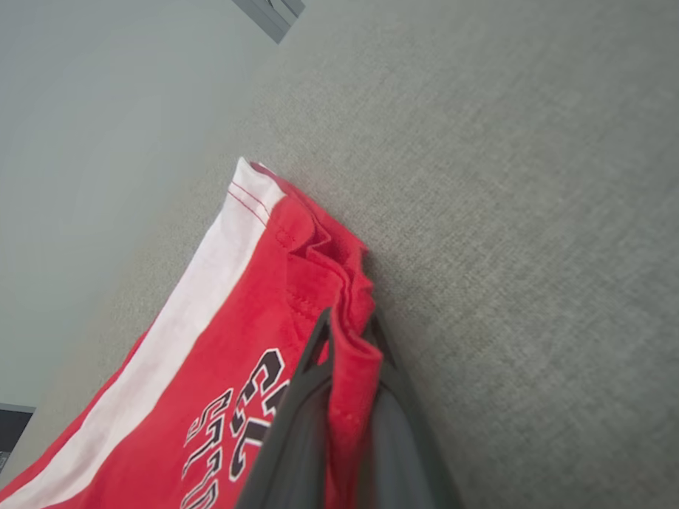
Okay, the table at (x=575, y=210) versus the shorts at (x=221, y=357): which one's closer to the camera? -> table
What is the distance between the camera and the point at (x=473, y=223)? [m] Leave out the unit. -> 0.106
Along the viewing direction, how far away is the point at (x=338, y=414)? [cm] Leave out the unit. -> 7.0
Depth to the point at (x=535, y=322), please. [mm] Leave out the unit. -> 85
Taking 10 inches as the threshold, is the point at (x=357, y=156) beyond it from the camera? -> No.
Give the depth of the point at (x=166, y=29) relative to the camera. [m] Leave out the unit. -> 0.530
